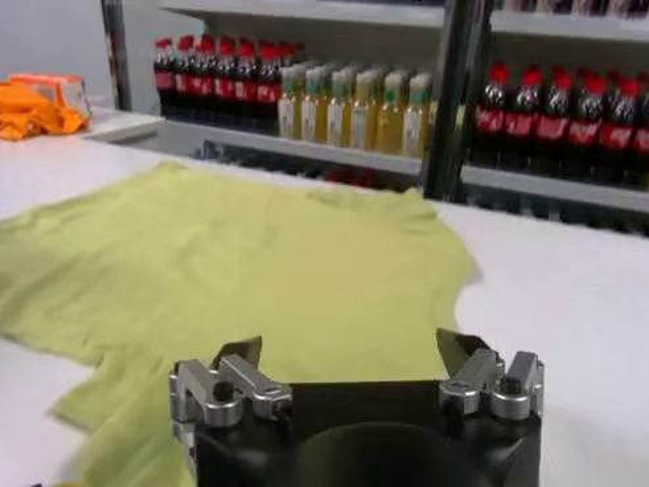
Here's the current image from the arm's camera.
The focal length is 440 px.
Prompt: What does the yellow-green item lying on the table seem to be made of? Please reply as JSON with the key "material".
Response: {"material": "fabric"}

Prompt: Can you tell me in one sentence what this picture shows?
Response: A robot gripper is held over a yellow-green garment spread on a white table, with shelves of bottled drinks and some orange fabric in the background.

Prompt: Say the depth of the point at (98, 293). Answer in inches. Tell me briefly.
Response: 16.1in, roughly.

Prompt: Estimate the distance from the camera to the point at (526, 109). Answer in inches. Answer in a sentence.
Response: Its depth is about 41.0in.

